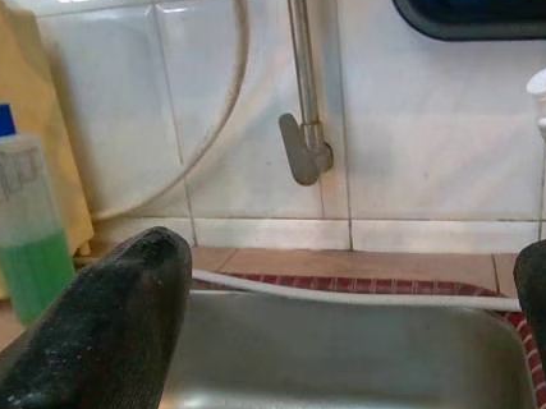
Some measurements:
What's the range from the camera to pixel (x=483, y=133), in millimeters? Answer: 471 millimeters
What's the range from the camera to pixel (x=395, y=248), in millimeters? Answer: 532 millimeters
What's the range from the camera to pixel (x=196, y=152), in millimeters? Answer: 546 millimeters
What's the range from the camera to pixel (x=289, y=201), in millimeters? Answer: 558 millimeters
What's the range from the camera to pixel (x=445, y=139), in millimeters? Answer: 484 millimeters
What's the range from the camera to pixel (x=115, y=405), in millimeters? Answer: 67 millimeters
